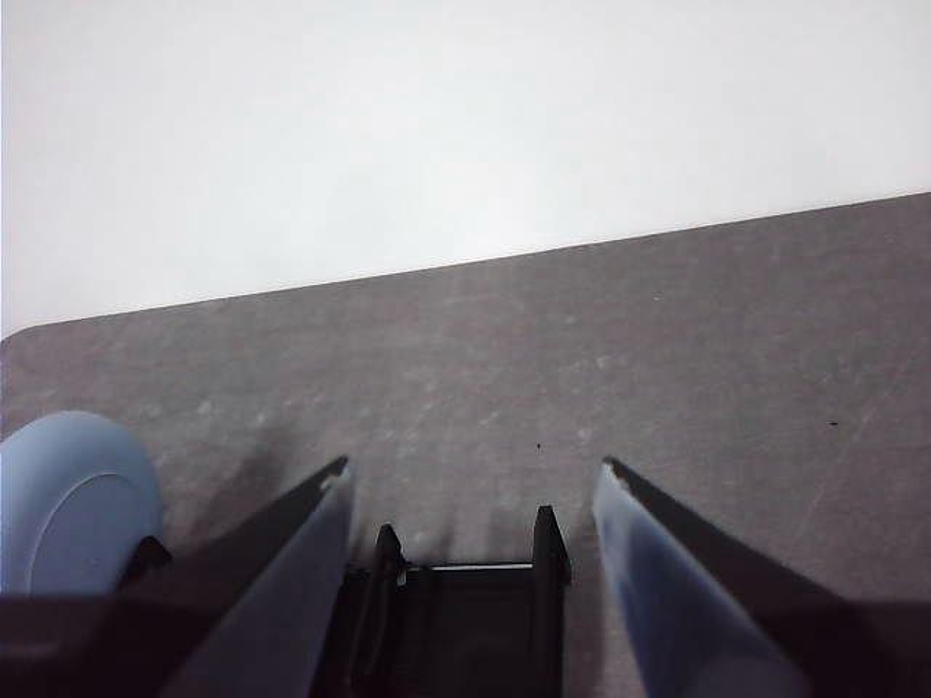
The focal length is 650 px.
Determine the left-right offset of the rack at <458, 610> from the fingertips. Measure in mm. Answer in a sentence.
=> With respect to the gripper tips, the lateral displacement of the rack at <458, 610> is 12 millimetres left.
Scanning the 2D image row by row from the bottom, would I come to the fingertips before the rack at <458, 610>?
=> No.
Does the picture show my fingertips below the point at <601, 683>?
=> No.
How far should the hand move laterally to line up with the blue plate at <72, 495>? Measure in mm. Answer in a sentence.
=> Centering the tool tip on the blue plate at <72, 495> calls for a sideways translation of 245 millimetres left.
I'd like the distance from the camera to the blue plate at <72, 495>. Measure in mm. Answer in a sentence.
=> Along the camera's viewing axis, the blue plate at <72, 495> is 400 millimetres out.
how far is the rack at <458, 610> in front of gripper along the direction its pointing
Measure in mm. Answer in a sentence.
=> For the fingertips to be even with the rack at <458, 610>, the arm must advance 242 millimetres.
